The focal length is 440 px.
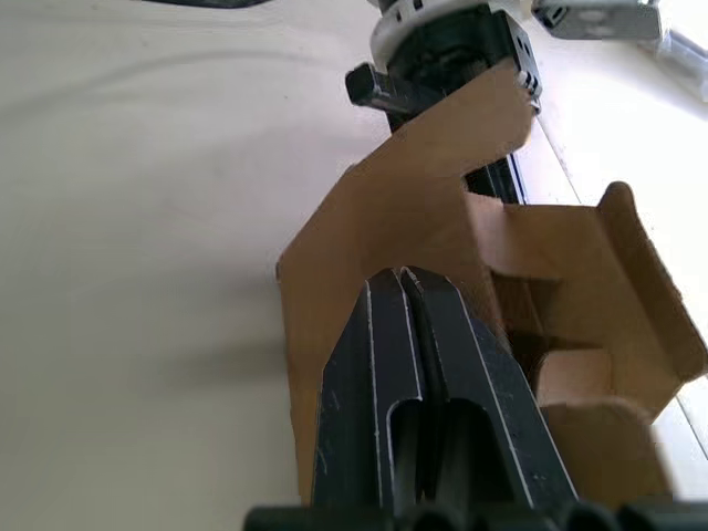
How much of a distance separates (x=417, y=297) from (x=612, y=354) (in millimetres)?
56

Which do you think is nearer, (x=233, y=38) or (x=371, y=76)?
(x=371, y=76)

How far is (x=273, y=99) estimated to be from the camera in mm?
219

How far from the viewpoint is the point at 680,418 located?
221 mm

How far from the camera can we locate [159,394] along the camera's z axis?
5.64 inches

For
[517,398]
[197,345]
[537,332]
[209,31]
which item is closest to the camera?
[517,398]

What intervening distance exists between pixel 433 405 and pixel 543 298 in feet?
0.21

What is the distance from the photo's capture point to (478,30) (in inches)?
6.35

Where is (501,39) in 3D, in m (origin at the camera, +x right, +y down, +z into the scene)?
(0.055, -0.083, 0.159)

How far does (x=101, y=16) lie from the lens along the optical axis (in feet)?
0.67

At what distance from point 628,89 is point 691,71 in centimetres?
9.7

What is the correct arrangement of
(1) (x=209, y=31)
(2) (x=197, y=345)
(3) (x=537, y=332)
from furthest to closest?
(1) (x=209, y=31) > (2) (x=197, y=345) > (3) (x=537, y=332)

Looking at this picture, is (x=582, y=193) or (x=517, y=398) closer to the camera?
(x=517, y=398)

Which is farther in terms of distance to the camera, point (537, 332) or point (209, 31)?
point (209, 31)

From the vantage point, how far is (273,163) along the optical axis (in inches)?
7.90

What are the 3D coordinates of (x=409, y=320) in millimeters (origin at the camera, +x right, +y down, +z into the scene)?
(9, 10, 73)

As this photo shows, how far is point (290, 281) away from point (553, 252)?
9.0 cm

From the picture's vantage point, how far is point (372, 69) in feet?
0.48

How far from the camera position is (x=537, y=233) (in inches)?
4.63

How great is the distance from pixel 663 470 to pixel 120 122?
8.24 inches

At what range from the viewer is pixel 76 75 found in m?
0.18

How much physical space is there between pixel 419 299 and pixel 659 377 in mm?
64

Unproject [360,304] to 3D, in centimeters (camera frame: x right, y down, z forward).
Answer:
(0.1, 0.8, 7.7)
